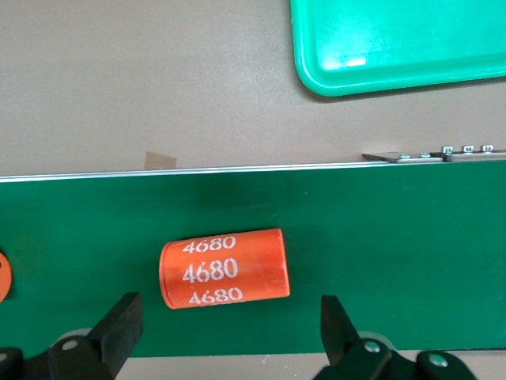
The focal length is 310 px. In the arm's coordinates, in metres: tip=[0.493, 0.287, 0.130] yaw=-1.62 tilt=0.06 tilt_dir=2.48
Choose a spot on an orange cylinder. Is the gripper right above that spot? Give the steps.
Orange cylinder: at (225, 267)
Where the gripper would land: (238, 278)
Gap right in the image ≈ -0.008 m
Gap up in the image ≈ 0.006 m
Image right, in the arm's axes = (cos(yaw), sin(yaw)) = (cos(-1.62), sin(-1.62)) = (-0.049, -0.999)
Image up, in the arm's axes = (-sin(yaw), cos(yaw)) = (0.999, -0.049)
Move = gap right × image right + gap up × image up = -0.008 × (-0.049, -0.999) + 0.006 × (0.999, -0.049) = (0.006, 0.008) m
Goal = tip + move = (0.493, 0.287) + (0.006, 0.008) = (0.499, 0.295) m
Length of the move = √(0.006² + 0.008²) = 0.010 m
Lined up (within 0.02 m)? 0.010 < 0.02, so yes
